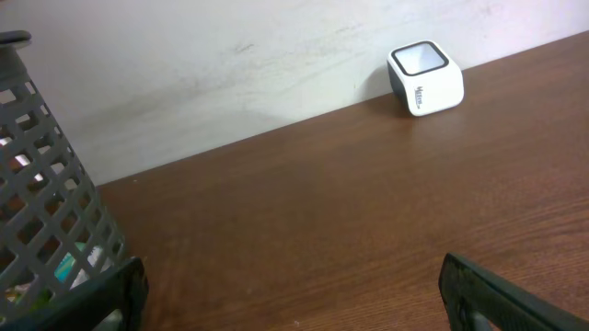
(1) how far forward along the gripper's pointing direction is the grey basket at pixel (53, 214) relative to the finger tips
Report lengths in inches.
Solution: About 5.9 inches.
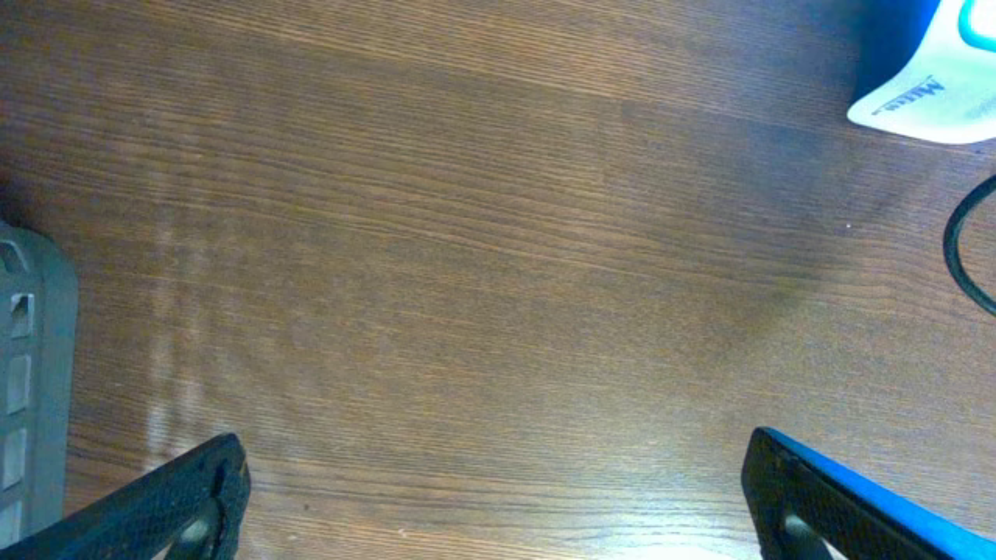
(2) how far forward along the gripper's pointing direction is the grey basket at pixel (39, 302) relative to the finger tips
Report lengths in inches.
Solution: About 6.3 inches.
